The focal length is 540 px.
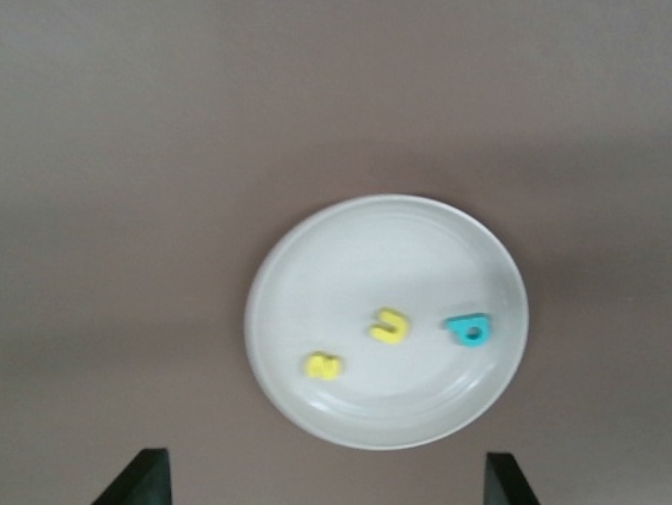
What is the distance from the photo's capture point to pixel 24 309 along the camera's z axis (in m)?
0.405

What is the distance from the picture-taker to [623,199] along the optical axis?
378 mm

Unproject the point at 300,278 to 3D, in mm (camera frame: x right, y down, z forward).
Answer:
(-24, 19, 389)

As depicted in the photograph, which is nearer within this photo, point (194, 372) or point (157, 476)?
point (157, 476)

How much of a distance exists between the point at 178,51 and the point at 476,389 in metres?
0.315

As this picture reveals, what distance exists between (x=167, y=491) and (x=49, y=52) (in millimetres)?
308

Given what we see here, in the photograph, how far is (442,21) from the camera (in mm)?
344

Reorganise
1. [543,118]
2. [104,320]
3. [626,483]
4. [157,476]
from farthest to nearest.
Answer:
[626,483] > [104,320] > [543,118] > [157,476]

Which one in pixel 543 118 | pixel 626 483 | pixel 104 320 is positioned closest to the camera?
pixel 543 118

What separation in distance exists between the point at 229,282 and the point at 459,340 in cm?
17.6

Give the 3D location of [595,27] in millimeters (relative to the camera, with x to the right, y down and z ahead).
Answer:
(168, -146, 344)

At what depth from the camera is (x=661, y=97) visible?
356mm

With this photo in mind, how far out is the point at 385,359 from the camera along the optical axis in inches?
16.23

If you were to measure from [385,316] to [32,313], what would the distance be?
257mm

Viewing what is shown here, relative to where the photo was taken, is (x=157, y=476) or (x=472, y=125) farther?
(x=472, y=125)

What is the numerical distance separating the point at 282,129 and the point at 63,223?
0.544 feet

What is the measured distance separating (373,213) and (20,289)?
259 millimetres

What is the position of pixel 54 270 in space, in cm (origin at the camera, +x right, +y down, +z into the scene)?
(-20.0, 1.3, 39.6)

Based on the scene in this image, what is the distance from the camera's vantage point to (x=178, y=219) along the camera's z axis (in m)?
0.384

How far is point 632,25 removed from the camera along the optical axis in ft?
1.127

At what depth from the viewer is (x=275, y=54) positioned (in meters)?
0.351

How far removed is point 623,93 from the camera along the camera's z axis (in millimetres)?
356

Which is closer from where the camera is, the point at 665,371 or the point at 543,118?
the point at 543,118
